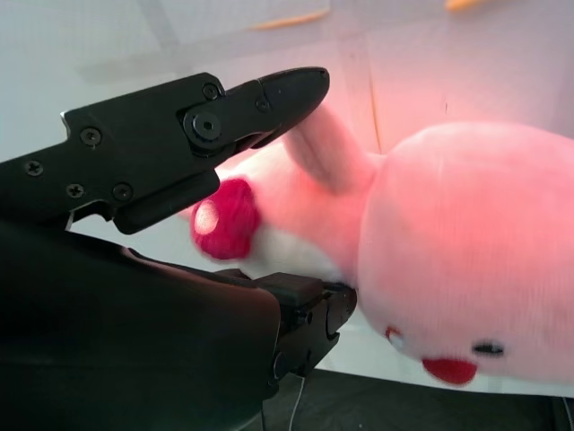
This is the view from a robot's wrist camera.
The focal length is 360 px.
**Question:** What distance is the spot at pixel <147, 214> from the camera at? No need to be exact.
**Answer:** Somewhere near 3 inches.

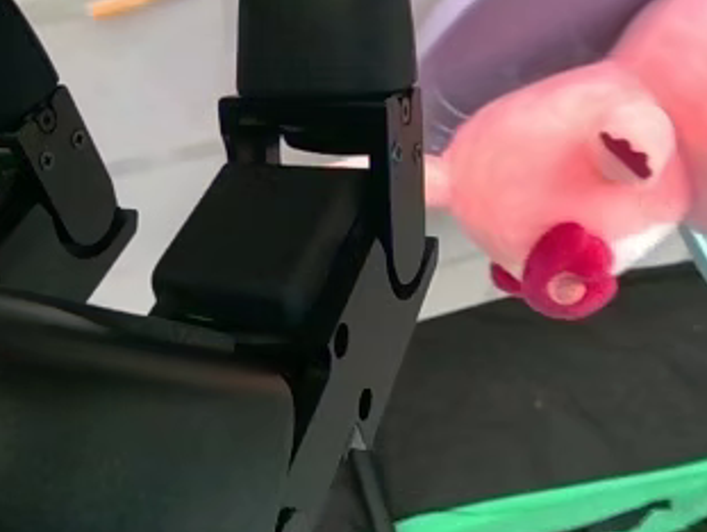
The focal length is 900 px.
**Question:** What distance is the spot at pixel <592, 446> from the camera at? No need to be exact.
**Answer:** Somewhere near 39 inches.

